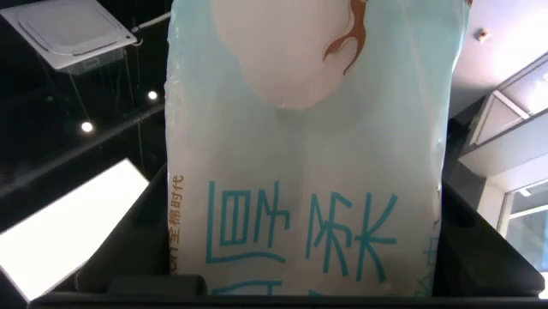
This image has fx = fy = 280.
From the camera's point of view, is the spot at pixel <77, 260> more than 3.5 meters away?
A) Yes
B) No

B) No

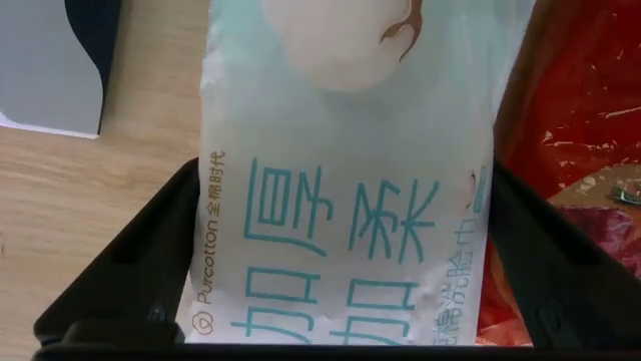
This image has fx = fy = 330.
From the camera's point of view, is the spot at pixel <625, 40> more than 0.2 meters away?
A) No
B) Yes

A) No

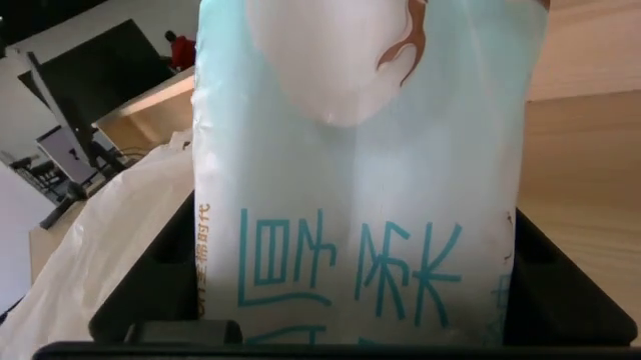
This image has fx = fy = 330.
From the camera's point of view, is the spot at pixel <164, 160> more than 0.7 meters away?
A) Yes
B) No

B) No

